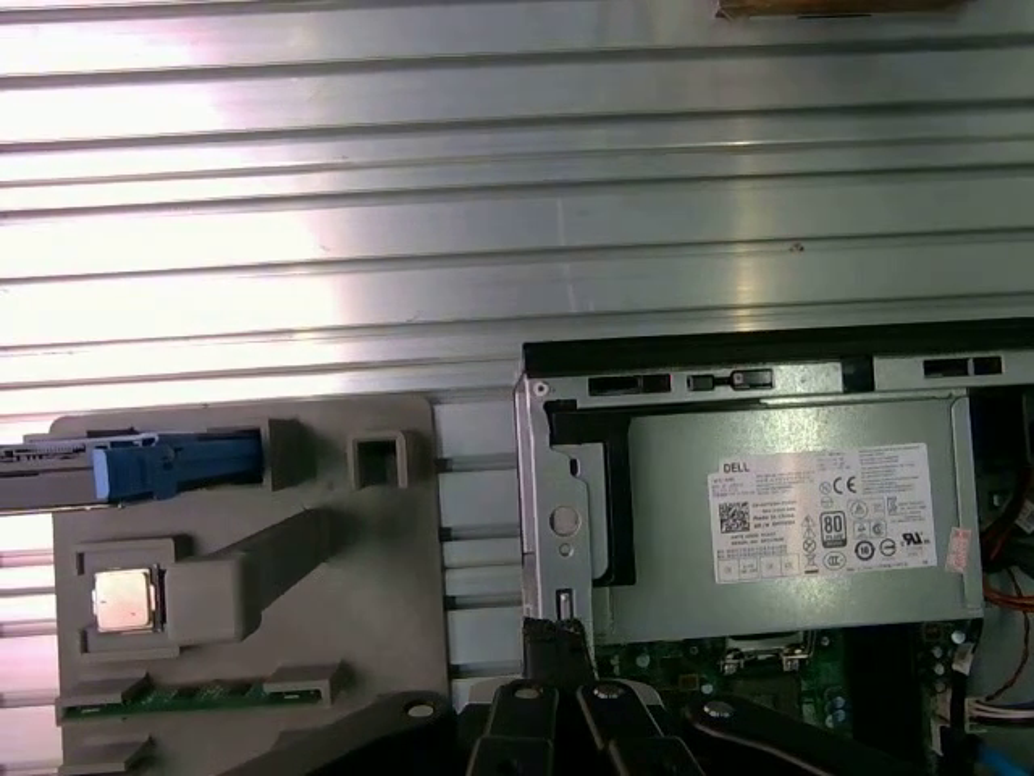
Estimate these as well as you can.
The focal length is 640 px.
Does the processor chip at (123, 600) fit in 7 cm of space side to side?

Yes.

